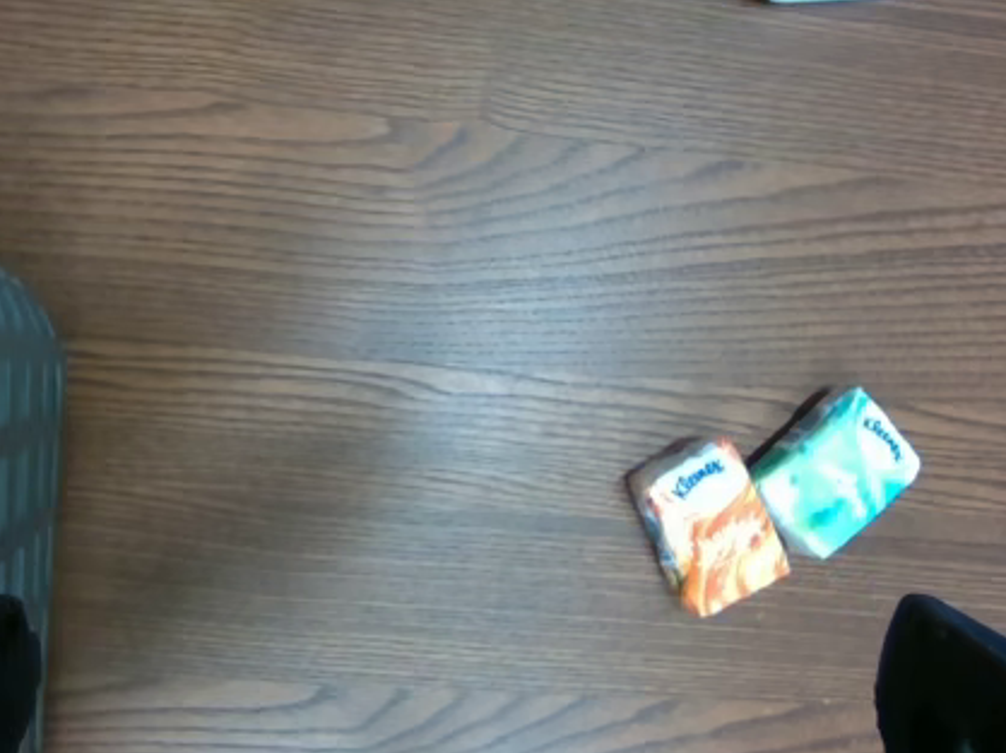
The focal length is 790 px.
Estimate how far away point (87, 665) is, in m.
0.380
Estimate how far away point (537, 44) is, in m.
0.402
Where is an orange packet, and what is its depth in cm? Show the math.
Location: (694, 491)
Endpoints: (671, 449), (742, 596)
Apparent size = √((742 - 671)² + (596 - 449)²) = 163 px
Physical size ≈ 7.8 cm
Depth = focal length · physical size / apparent size = 790 · 7.8 / 163 = 37.8 cm
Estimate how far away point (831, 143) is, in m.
0.416
